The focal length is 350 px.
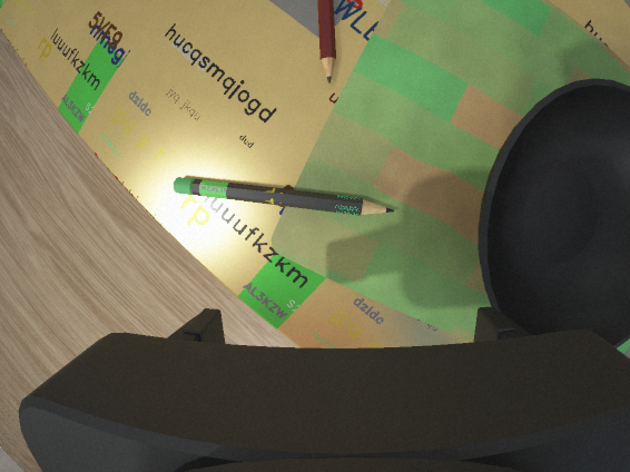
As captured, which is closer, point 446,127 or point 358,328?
point 446,127

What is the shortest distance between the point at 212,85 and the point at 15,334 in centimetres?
169.6

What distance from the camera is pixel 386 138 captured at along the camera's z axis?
16.9cm

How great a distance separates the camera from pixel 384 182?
0.173 m

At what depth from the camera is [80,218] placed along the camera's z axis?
0.965 metres

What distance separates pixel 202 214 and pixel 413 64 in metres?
0.138

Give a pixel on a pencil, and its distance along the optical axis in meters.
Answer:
(277, 196), 0.172 meters

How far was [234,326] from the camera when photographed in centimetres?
97.7

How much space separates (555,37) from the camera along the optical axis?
14.4cm

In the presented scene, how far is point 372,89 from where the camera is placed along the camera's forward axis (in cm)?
16.4

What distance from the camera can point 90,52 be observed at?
0.174 meters

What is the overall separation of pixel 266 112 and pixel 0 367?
2.057 meters

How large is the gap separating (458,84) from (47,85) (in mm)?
265

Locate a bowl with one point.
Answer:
(586, 213)

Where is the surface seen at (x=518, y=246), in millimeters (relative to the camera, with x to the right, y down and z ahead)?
(109, 7, 168)

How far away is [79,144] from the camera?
914 millimetres

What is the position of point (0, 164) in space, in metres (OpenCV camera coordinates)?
(-1.234, -0.253, 0.970)
